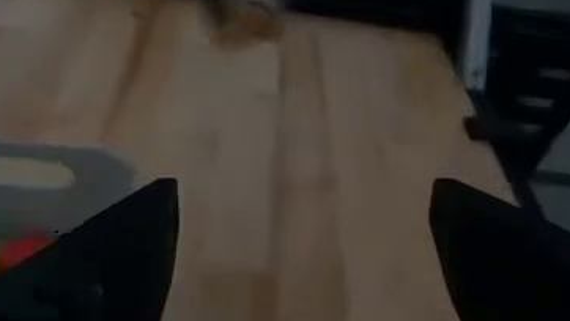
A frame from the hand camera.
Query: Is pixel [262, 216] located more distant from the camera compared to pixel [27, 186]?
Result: yes
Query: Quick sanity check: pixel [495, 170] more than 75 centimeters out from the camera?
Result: no
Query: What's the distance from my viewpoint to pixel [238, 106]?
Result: 44.6 centimeters
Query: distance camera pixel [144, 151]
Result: 38.4 centimeters
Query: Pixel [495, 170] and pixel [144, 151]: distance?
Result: 29.5 centimeters
